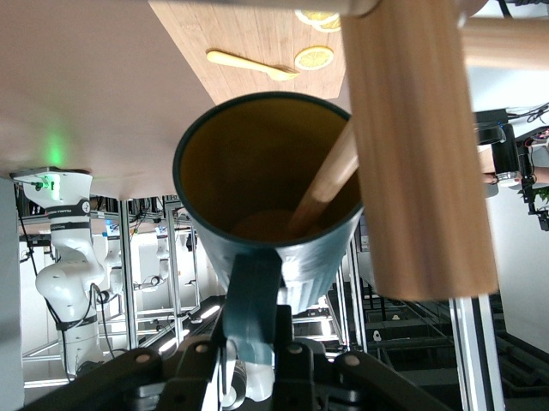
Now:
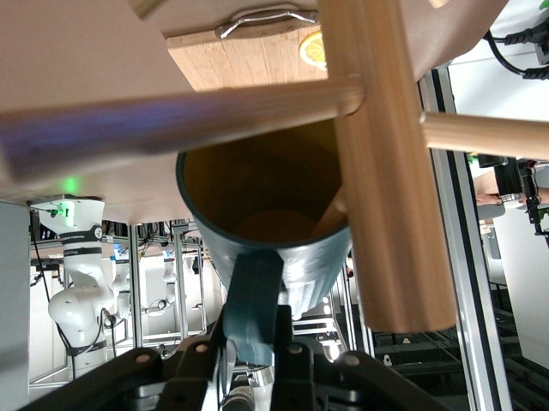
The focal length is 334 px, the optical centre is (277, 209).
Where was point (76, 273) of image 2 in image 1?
[64, 248]
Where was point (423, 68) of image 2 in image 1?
hidden
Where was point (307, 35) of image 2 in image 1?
out of view
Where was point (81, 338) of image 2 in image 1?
[70, 313]
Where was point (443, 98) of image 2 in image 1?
hidden
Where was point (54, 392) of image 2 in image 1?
on the gripper
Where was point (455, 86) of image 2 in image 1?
hidden
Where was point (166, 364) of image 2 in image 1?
on the gripper
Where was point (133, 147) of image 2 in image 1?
moved
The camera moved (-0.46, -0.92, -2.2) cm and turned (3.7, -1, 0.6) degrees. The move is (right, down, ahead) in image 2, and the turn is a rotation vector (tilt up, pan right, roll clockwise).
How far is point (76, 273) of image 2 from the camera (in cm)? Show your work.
Same point in image 1: (64, 248)
Lens distortion: small
Without the rotation = (64, 248) rotated by (-3.7, 1, -0.6) degrees = (71, 272)
Disparity in x = 71 − 76 = -5 px, too small to triangulate
Estimated depth ≈ 105.7 cm
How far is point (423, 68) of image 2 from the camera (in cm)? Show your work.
Same point in image 1: hidden, so can't triangulate
Estimated depth ≈ 50.7 cm
